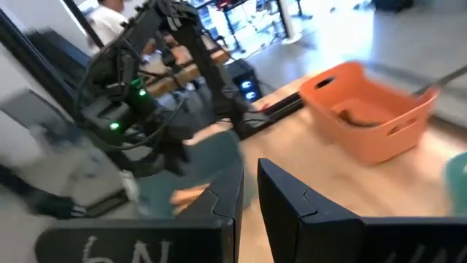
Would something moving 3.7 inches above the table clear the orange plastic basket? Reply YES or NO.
NO.
